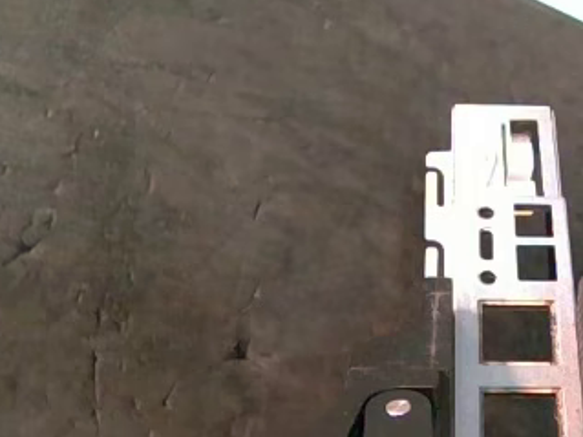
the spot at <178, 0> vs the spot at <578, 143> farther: The spot at <578, 143>.
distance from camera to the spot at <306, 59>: 24.0 centimetres.
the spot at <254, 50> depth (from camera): 23.5 centimetres.
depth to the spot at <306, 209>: 21.6 centimetres.
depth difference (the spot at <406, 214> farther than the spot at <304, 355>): 3.3 centimetres.
